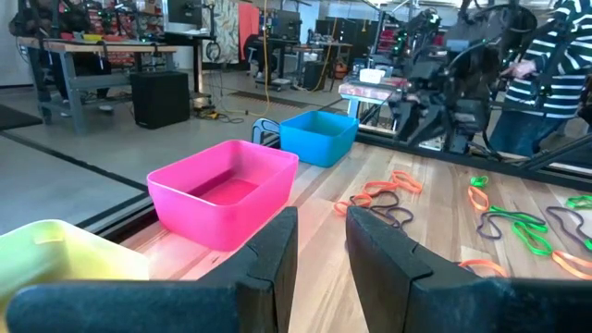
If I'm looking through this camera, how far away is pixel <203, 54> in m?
Depth: 4.37m.
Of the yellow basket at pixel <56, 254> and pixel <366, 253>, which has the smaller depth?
Pixel <366, 253> is nearer.
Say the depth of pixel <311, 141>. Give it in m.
It's 0.57m away.
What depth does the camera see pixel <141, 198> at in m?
Looks like 1.99m.
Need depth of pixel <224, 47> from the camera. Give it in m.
The camera is 4.48m from pixel <224, 47>.
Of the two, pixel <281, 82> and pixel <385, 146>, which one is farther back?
That's pixel <281, 82>.
